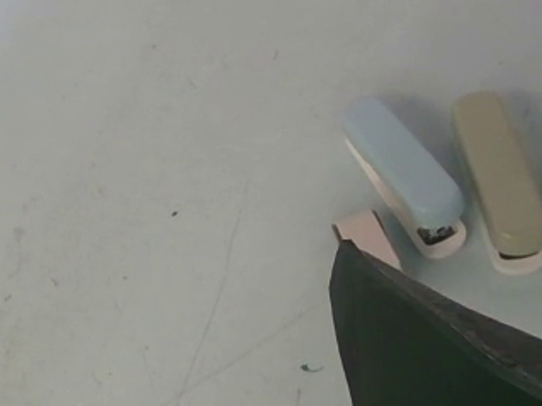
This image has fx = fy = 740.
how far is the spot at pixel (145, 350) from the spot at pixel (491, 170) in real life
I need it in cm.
22.9 centimetres

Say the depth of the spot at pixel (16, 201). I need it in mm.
543 millimetres

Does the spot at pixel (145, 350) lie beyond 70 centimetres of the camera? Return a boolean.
false

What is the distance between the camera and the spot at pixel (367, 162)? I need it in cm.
45.6 centimetres

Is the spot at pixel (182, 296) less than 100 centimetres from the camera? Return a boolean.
true

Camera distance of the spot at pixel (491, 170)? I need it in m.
0.428 metres

